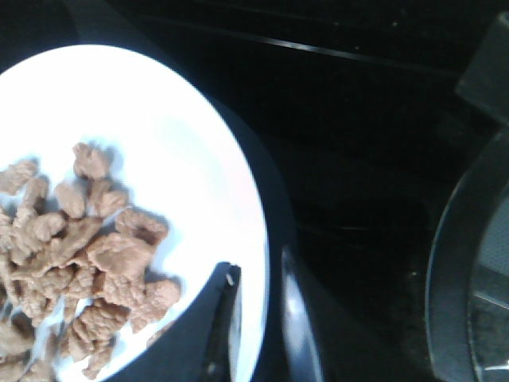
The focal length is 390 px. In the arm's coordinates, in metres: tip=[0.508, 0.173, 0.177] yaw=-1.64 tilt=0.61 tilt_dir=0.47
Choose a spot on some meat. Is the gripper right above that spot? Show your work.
Meat: at (91, 163)
Spot straight below the gripper: (278, 283)
Offset right in the picture ≈ -0.091 m
Offset up in the picture ≈ 0.051 m
Picture right, in the arm's axes = (cos(yaw), sin(yaw)) = (cos(-1.64), sin(-1.64)) = (-0.069, -0.998)
Picture up, in the arm's axes = (-sin(yaw), cos(yaw)) = (0.998, -0.069)
Move = offset right × picture right + offset up × picture up = -0.091 × (-0.069, -0.998) + 0.051 × (0.998, -0.069) = (0.057, 0.087) m
Target = tip + move = (0.508, 0.173) + (0.057, 0.087) = (0.565, 0.260) m
Distance to move = √(0.057² + 0.087²) = 0.104 m
Lined up (within 0.02 m)? 0.104 ≥ 0.02, so no
